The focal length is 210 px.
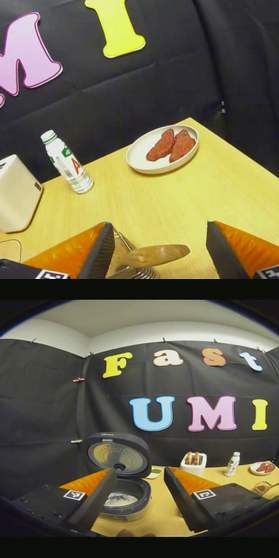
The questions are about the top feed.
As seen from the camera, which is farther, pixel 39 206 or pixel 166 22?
pixel 166 22

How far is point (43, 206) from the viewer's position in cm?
55.5

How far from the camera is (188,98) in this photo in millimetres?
881

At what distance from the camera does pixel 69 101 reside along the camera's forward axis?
72.8 centimetres

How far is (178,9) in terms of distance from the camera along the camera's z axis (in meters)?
0.726

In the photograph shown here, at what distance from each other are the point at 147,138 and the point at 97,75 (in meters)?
0.337

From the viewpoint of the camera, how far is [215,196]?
0.351 meters

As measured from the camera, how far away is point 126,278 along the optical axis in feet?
0.675

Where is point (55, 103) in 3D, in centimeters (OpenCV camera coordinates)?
(-31.4, -15.0, 71.4)

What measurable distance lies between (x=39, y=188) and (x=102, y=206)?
0.999 ft

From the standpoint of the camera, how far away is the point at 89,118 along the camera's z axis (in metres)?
0.773

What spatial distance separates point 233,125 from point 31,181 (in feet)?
3.000

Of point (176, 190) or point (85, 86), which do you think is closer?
point (176, 190)

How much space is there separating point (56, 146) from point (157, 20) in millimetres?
682

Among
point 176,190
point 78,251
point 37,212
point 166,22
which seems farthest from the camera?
point 166,22

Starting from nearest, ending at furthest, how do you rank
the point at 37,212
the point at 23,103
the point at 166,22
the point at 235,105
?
1. the point at 37,212
2. the point at 23,103
3. the point at 166,22
4. the point at 235,105

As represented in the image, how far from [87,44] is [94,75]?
0.460 ft

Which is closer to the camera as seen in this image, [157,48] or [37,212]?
[37,212]

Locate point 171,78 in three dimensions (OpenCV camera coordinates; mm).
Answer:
(130, -289, 826)

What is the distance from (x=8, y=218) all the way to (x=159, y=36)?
0.900 meters

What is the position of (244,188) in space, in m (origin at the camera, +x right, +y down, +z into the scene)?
(0.189, 0.102, 0.332)

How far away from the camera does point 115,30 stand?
27.27 inches

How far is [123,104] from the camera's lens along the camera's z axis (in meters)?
0.798
